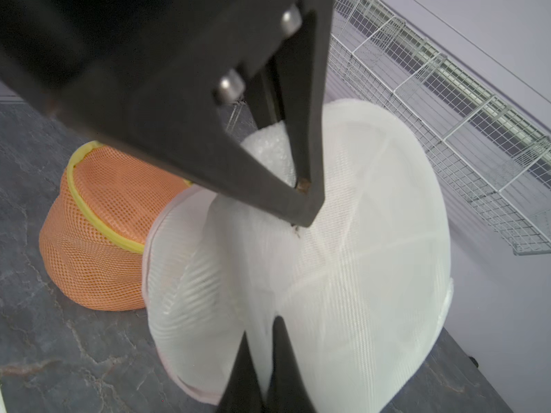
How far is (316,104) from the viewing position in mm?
71

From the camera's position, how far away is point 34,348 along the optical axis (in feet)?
0.77

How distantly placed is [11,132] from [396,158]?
52.8 centimetres

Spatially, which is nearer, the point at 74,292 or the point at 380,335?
the point at 380,335

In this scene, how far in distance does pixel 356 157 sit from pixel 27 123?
1.707ft

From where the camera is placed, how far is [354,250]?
0.13m

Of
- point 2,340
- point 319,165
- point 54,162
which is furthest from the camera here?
point 54,162

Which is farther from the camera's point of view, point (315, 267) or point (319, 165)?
point (315, 267)

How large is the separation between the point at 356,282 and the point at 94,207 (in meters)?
0.25

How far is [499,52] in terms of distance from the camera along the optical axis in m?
0.43

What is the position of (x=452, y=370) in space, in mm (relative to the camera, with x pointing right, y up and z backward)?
(396, -345, -556)

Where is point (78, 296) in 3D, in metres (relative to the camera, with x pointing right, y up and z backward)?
(-0.229, -0.097, -0.256)

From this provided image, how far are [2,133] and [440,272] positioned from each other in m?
0.57

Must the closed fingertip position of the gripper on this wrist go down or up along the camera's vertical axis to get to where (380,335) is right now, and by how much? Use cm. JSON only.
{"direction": "down", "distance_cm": 2.2}

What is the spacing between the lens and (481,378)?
0.59 meters

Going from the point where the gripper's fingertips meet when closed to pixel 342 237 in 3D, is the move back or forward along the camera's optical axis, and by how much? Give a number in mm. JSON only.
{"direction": "forward", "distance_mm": 28}

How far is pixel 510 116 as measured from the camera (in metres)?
0.44

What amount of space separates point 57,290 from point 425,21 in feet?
2.52

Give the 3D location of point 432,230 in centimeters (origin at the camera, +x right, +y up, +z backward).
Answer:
(10.0, -1.4, -15.6)

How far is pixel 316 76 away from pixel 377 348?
142 millimetres

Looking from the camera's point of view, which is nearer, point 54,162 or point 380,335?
point 380,335

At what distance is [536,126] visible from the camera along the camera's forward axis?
16.64 inches

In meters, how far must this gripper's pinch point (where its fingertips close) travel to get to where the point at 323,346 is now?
0.04

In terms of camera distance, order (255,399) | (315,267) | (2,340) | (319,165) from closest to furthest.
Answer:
(255,399) < (319,165) < (315,267) < (2,340)

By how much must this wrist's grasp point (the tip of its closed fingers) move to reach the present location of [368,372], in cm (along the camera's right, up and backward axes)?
(5.7, -3.9, -3.9)

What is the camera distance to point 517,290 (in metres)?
0.52

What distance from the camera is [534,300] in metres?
0.51
